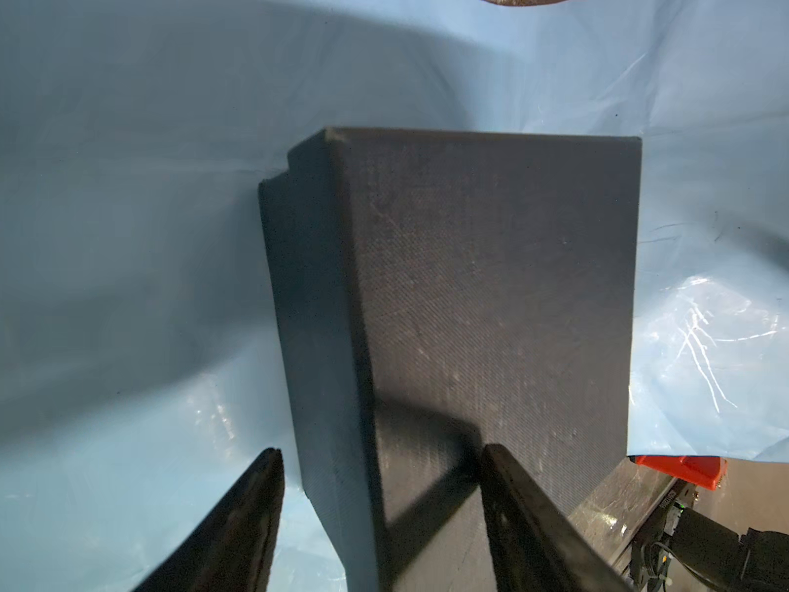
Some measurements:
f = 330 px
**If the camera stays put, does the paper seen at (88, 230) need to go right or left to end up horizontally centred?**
right

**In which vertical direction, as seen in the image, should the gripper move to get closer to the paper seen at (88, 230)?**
up

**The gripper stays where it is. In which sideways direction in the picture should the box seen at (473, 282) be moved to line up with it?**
left

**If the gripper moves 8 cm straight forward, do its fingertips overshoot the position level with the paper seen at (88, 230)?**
yep

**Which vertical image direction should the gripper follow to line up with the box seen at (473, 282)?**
up

